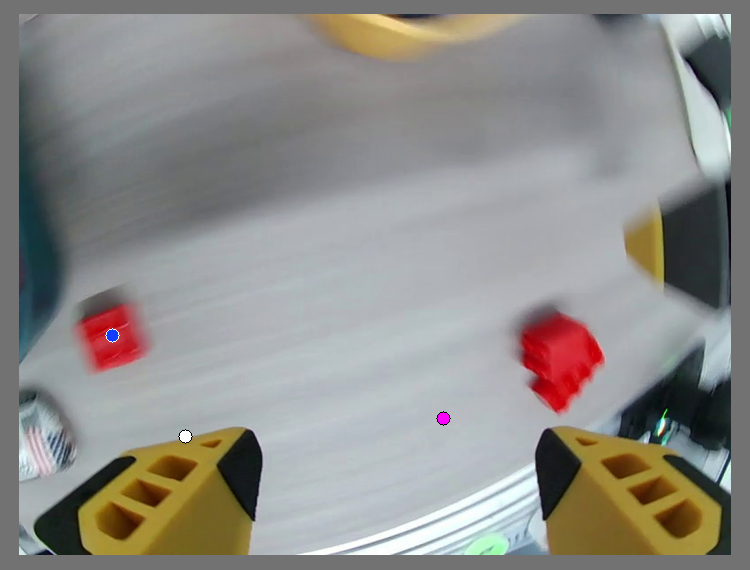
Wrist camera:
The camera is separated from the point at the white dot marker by 0.20 m.
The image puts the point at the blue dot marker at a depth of 0.16 m.
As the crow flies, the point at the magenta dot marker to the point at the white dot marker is 0.18 m.
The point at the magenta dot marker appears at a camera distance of 0.25 m.
